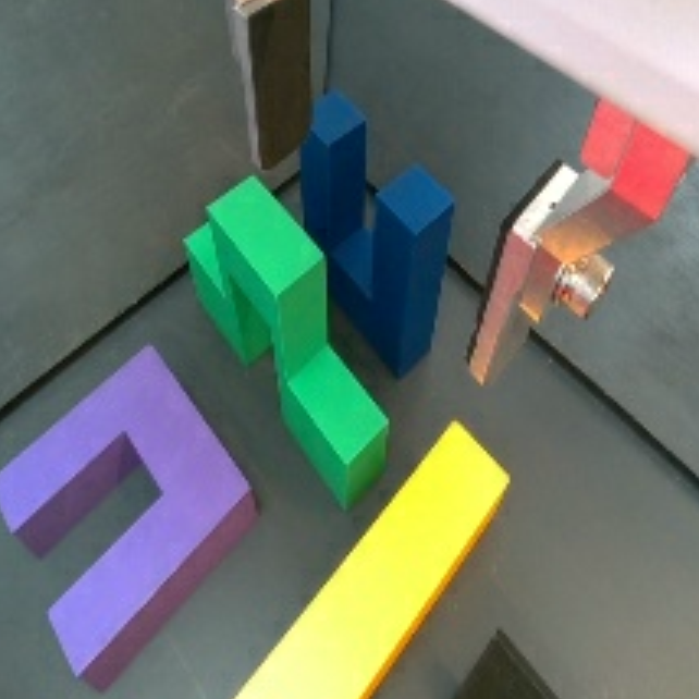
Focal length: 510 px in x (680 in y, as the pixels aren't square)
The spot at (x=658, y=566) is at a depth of 28.4 cm.
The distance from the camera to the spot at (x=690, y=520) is 29.6 cm.
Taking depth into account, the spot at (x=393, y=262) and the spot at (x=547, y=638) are 16.8 cm apart.
